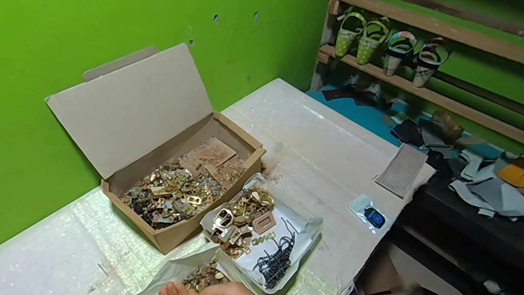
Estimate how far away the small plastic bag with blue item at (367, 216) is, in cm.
68.0
